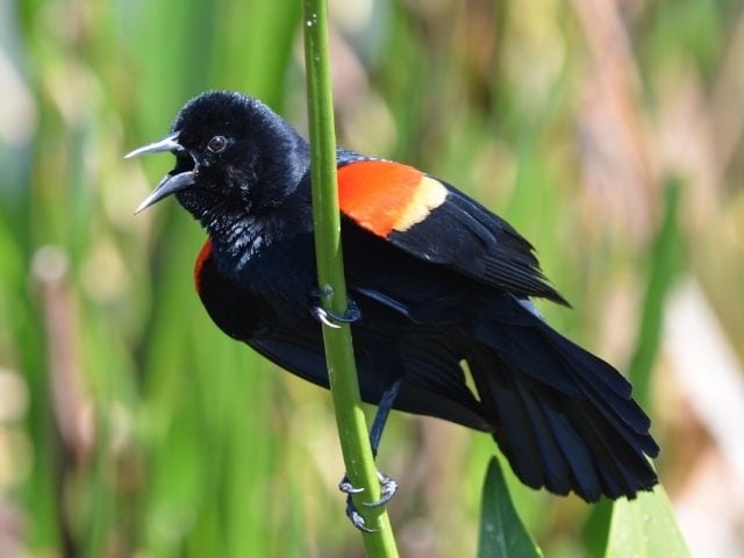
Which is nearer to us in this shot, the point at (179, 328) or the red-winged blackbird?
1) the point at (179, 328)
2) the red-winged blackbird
2
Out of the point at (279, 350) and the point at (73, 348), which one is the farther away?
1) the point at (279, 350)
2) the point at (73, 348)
2
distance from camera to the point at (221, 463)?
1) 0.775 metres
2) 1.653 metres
1
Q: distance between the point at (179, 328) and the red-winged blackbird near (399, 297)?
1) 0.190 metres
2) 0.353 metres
1
